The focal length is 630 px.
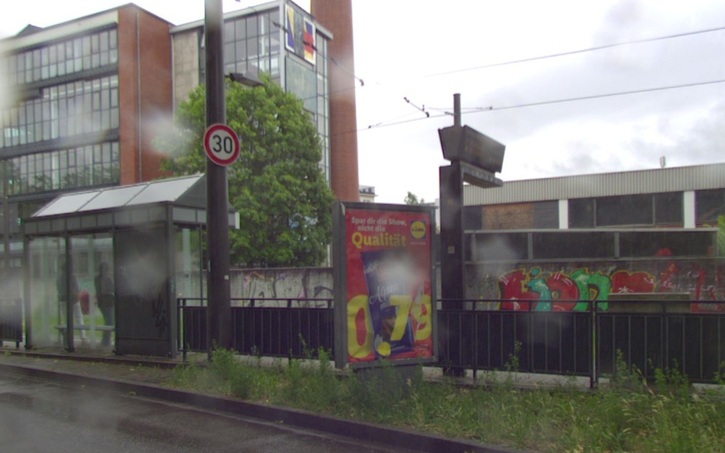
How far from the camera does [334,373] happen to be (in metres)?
6.81

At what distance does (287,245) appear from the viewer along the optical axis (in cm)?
3256

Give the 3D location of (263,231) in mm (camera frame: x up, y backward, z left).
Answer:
(-288, -32592, 5076)

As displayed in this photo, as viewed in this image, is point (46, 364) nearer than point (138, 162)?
Yes

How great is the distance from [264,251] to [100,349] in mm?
21326

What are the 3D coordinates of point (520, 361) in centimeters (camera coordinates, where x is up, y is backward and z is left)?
(-157, -748, -188)

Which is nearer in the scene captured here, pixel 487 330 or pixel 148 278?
pixel 487 330

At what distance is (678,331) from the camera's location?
22.1ft

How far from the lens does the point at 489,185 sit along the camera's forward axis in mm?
9465

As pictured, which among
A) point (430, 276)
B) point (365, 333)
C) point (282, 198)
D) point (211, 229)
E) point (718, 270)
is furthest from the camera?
point (282, 198)

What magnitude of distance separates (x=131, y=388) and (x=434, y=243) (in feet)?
15.8

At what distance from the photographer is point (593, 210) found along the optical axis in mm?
22702

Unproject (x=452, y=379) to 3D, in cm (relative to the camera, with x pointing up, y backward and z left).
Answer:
(-185, -780, -113)

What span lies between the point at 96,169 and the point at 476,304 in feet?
124

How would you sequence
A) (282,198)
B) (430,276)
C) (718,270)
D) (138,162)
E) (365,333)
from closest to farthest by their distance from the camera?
(365,333)
(430,276)
(718,270)
(282,198)
(138,162)

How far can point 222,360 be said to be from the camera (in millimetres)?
8335

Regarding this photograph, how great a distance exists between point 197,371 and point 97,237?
646 centimetres

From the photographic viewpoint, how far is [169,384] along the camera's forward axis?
865 centimetres

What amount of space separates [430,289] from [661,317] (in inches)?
100

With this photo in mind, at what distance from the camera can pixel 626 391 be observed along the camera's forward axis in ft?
22.6

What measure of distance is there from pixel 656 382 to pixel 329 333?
420cm

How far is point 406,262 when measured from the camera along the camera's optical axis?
24.6 feet

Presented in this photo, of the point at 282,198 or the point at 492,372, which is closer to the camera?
the point at 492,372
